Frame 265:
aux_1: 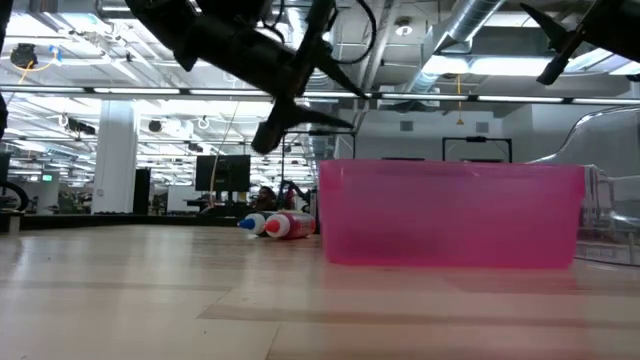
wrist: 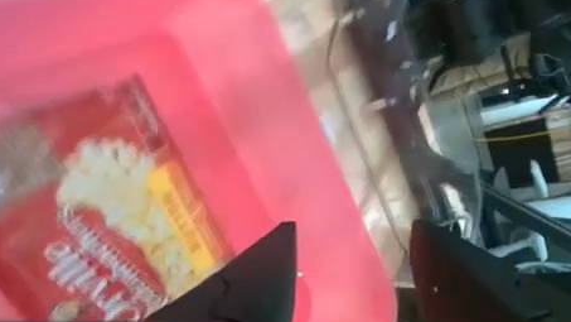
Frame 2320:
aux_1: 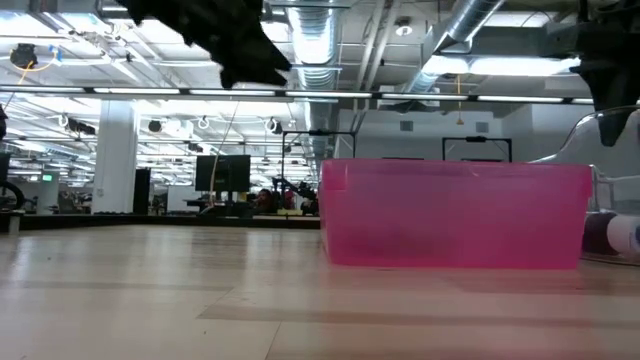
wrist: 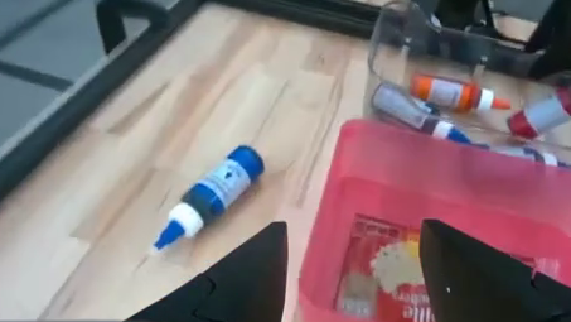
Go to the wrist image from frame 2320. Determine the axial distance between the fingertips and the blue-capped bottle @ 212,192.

Roughly 22.4 centimeters ahead of the tips.

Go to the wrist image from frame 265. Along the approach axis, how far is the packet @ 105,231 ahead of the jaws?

6.8 centimeters more.

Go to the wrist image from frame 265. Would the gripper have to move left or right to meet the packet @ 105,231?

Looks like left.

